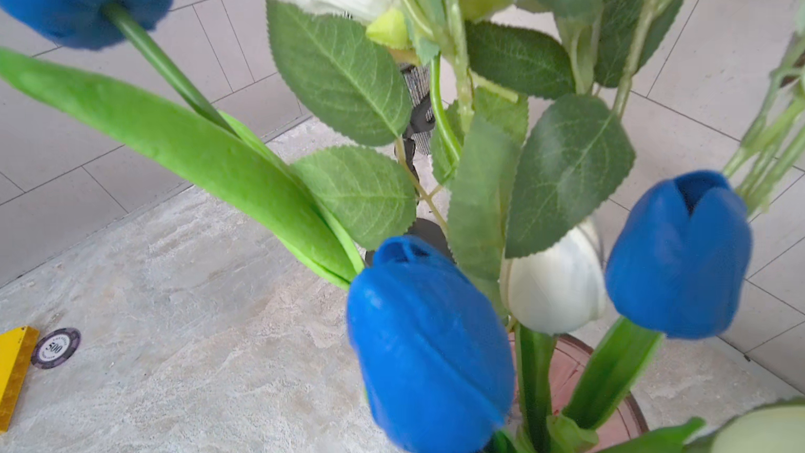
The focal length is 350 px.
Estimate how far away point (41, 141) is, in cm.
42.5
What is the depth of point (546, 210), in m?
0.107
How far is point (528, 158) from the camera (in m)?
0.108
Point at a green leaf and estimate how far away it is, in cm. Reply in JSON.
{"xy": [341, 73], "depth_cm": 12.2}
